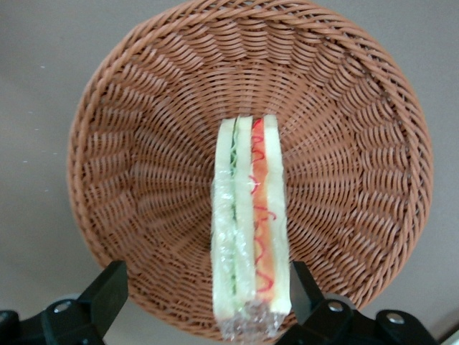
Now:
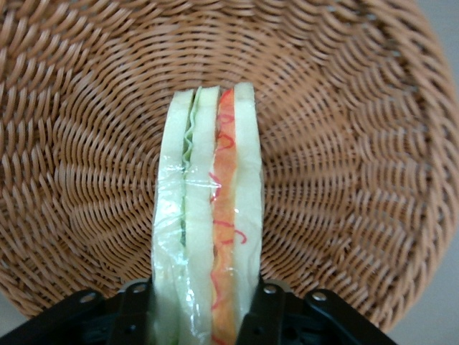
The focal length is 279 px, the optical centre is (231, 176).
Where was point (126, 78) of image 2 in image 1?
[194, 104]
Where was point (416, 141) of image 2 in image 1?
[401, 157]
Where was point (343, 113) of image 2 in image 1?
[351, 135]
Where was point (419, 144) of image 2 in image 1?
[403, 159]
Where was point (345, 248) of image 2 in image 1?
[349, 235]
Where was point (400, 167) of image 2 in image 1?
[390, 175]
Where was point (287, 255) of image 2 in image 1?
[304, 239]
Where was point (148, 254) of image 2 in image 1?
[197, 235]
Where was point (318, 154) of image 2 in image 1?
[332, 163]
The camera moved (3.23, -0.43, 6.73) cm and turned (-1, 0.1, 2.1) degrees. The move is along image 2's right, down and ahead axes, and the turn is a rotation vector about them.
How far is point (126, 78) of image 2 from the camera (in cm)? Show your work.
Same point in image 1: (194, 104)
Lens distortion: small
Corrected for the turn = (194, 104) rotated by (1, -0.1, -2.1) degrees = (191, 100)
Shift in x = 191 - 126 = 65 px
Pixels from centre = 191 - 231 = -40 px
Depth = (focal length · move right - pixels from centre · move ahead) / shift = (279 · 3.23 - (-40) · 6.73) / 65 = (901.17 - (-269.2)) / 65 = 1170.37 / 65 = 18.0 cm
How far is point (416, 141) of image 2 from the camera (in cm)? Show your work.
Same point in image 1: (401, 157)
Lens distortion: small
Corrected for the turn = (401, 157) rotated by (1, -0.1, -2.1) degrees = (400, 146)
Shift in x = 400 - 416 = -16 px
Pixels from centre = 400 - 231 = 169 px
Depth = (focal length · move right - pixels from centre · move ahead) / shift = (279 · 3.23 - 169 · 6.73) / (-16) = (901.17 - 1137.37) / (-16) = -236.2 / (-16) = 14.8 cm
